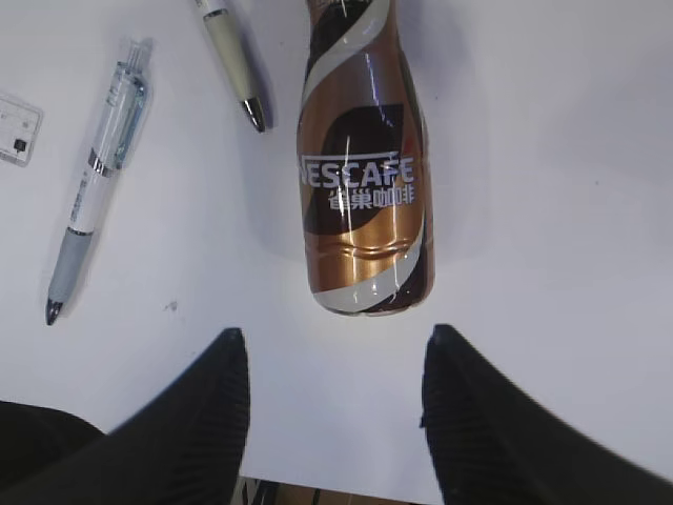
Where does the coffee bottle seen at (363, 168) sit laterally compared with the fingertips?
The arm's lateral step to align the jaws with the coffee bottle seen at (363, 168) is 1.3cm right.
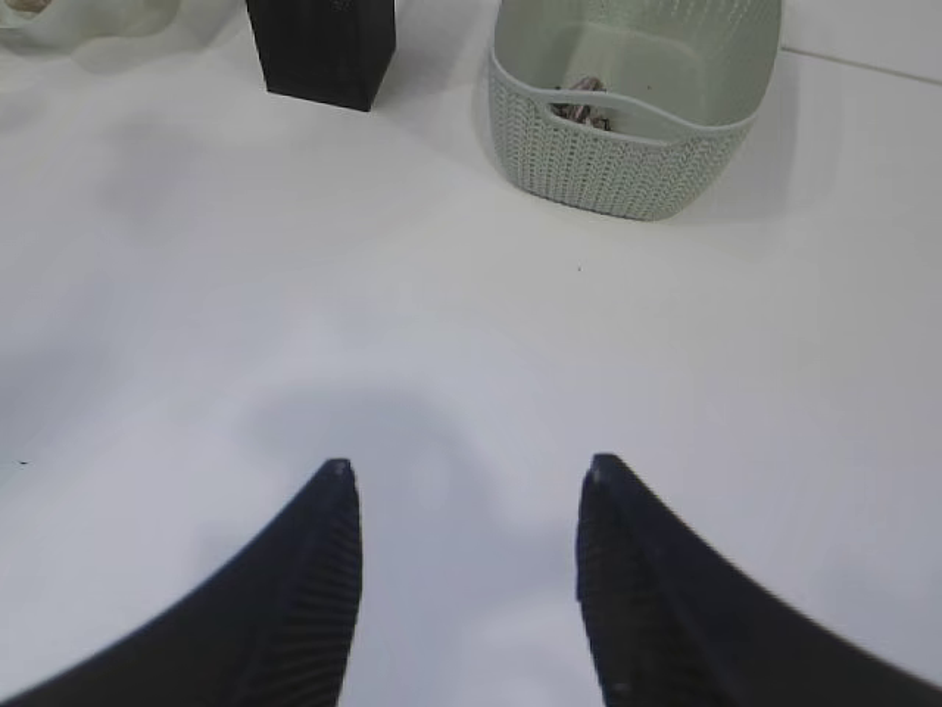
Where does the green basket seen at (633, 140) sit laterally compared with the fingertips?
The arm's lateral step to align the jaws with the green basket seen at (633, 140) is 9.1cm right.
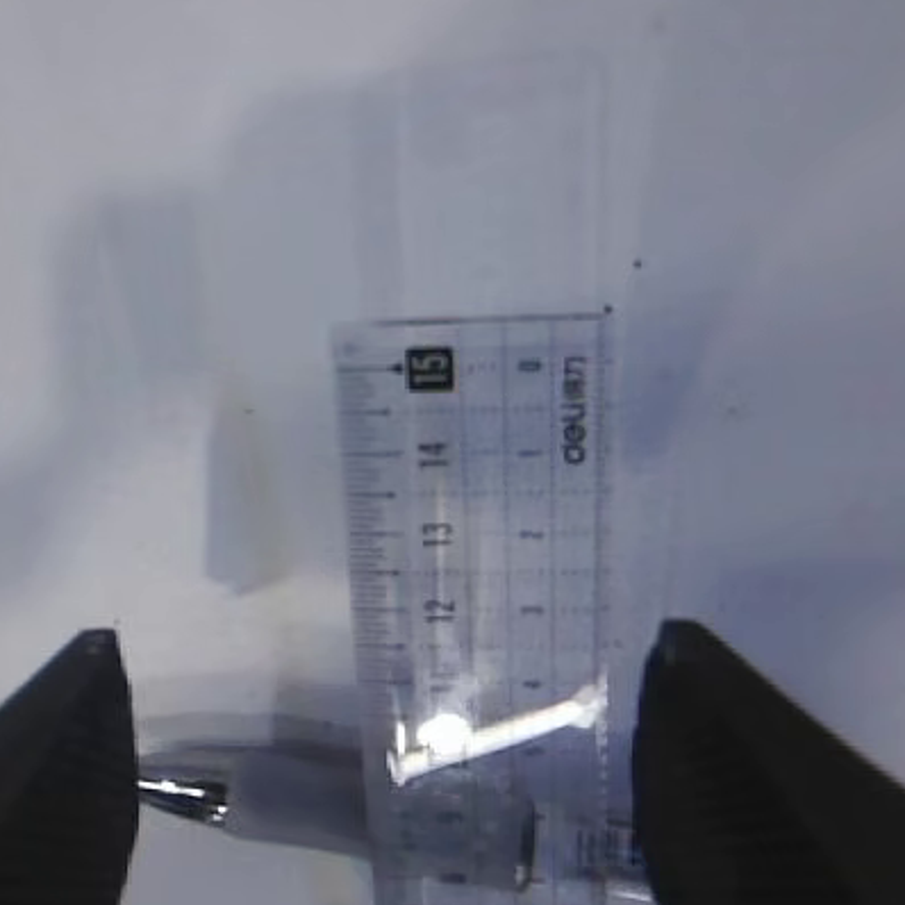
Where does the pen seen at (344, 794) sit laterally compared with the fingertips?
The arm's lateral step to align the jaws with the pen seen at (344, 794) is 0.4cm left.
